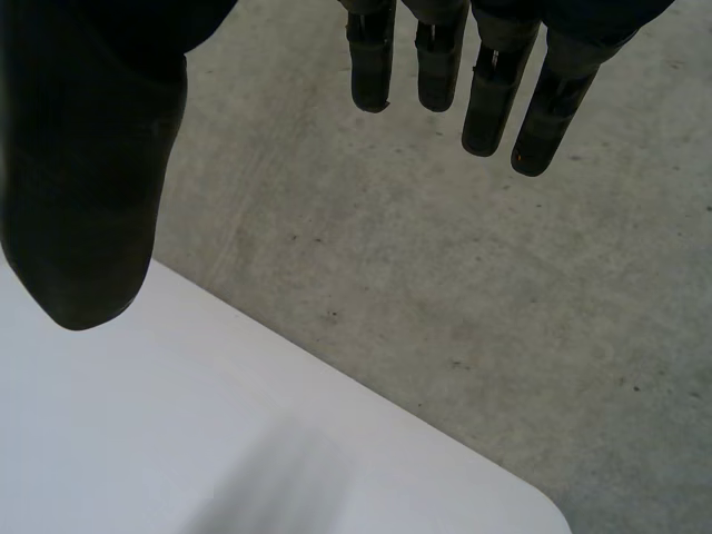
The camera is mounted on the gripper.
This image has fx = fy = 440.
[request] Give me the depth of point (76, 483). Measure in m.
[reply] Roughly 0.323 m.
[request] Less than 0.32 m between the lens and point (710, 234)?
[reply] no
